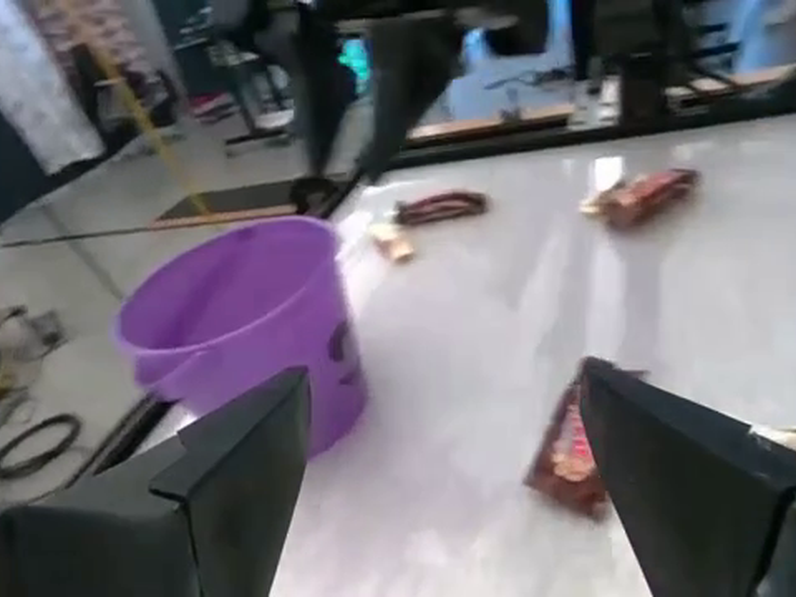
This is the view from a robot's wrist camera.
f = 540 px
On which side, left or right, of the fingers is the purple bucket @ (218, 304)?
left

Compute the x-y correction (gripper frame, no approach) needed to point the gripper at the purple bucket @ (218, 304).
14.8 centimeters left and 8.0 centimeters down

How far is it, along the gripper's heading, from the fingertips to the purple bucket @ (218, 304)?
27.5 centimeters

